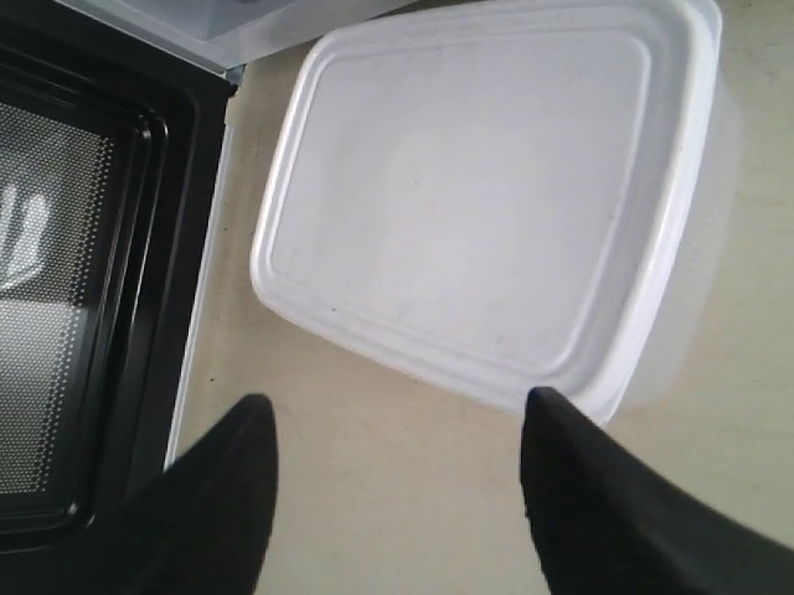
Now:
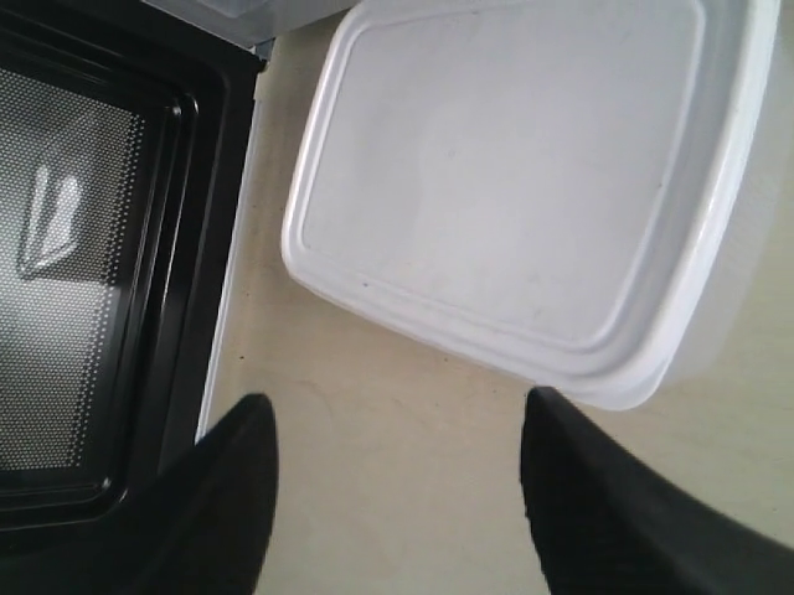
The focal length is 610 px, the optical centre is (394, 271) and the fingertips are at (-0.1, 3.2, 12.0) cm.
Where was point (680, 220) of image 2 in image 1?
[631, 252]
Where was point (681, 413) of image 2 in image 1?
[642, 435]
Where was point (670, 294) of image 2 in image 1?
[624, 322]
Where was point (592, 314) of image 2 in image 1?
[552, 340]
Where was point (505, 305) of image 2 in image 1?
[469, 331]
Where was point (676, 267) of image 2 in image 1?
[629, 296]
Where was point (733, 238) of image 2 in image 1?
[682, 270]
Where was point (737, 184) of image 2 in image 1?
[683, 218]
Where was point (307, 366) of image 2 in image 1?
[278, 390]
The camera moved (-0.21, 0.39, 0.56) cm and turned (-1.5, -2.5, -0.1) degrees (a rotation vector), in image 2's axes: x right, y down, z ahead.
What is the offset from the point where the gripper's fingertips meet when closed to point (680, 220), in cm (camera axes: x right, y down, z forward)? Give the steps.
Same point in image 1: (631, 252)
Lens distortion: small
With the camera's turn undone = (631, 252) rotated by (1.5, 2.5, 0.1) degrees = (663, 236)
Shift in x = 663 - 680 = -17 px
Pixels from centre = 663 - 394 = 269 px
Depth = (focal length · move right - pixels from centre · move ahead) / shift = (610 · (-0.21) - 269 · 0.56) / (-17) = (-128.1 - 150.64) / (-17) = -278.74 / (-17) = 16.4 cm
Right of the camera = (x - centre x) · depth / focal length = (680 - 394) · 16.4 / 610 = 7.7 cm
Down from the camera = (y - centre y) · depth / focal length = (220 - 271) · 16.4 / 610 = -1.4 cm
From the fingertips = (right, down, depth) - fingertips = (7.7, -1.4, 16.4) - (-0.1, 3.2, 12.0) = (7.8, -4.6, 4.4) cm
Would the fingertips close on that exact spot? no
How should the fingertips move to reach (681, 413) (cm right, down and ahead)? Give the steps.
Same point in image 1: (642, 435)
Lens distortion: small
With the camera's turn undone = (642, 435) rotated by (1.5, 2.5, 0.1) degrees = (672, 421)
Shift in x = 672 - 681 = -9 px, too small to triangulate
Estimated depth ≈ 21.2 cm
Right of the camera = (x - centre x) · depth / focal length = (681 - 394) · 21.2 / 610 = 10.0 cm
Down from the camera = (y - centre y) · depth / focal length = (413 - 271) · 21.2 / 610 = 4.9 cm
From the fingertips = (right, down, depth) - fingertips = (10.0, 4.9, 21.2) - (-0.1, 3.2, 12.0) = (10.1, 1.7, 9.2) cm
Would the fingertips close on that exact spot? no
